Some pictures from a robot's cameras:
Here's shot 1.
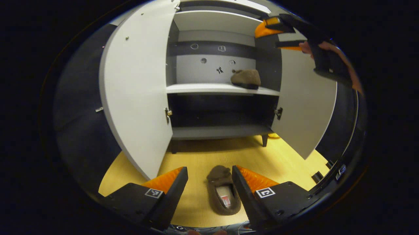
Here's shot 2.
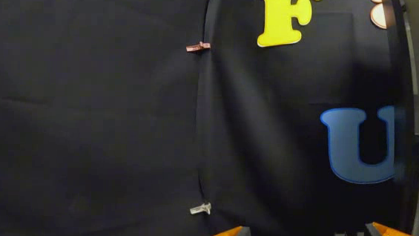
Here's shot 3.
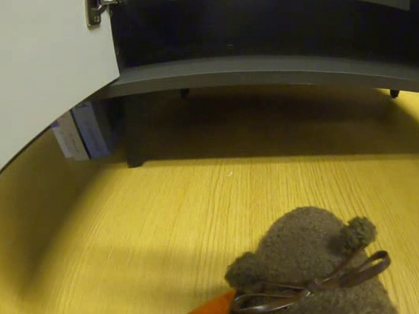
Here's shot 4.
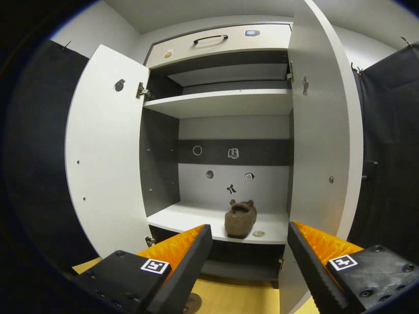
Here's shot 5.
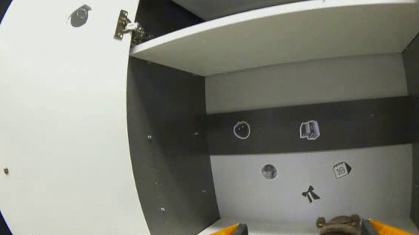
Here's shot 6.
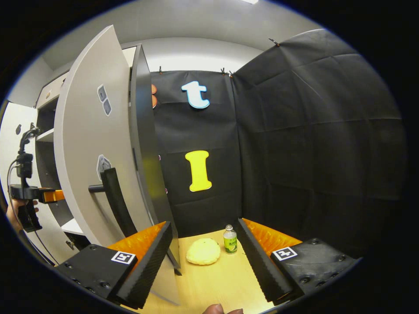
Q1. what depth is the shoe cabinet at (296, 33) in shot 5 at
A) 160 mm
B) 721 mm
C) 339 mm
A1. C) 339 mm

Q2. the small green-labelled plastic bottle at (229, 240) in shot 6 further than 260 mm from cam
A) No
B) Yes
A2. B) Yes

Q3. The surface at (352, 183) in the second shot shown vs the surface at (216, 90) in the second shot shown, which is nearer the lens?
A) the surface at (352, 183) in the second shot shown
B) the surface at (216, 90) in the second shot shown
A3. A) the surface at (352, 183) in the second shot shown

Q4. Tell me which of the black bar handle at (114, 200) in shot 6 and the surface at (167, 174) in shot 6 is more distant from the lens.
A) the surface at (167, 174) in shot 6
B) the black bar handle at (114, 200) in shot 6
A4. A) the surface at (167, 174) in shot 6

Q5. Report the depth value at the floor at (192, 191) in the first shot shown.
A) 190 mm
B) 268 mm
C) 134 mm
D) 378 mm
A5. B) 268 mm

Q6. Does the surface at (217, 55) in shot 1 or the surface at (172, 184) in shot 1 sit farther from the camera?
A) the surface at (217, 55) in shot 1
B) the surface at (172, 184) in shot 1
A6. A) the surface at (217, 55) in shot 1

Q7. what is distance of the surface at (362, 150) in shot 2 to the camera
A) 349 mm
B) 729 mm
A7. B) 729 mm

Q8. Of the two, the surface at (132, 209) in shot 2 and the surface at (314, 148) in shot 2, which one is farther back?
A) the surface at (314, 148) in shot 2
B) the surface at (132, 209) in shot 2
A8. A) the surface at (314, 148) in shot 2

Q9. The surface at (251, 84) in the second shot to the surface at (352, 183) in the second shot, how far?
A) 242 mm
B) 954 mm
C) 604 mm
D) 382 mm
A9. C) 604 mm

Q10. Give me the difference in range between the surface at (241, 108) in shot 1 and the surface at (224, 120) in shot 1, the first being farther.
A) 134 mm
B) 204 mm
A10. A) 134 mm

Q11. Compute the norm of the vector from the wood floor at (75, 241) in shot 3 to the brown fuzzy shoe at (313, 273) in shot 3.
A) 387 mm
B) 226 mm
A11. B) 226 mm

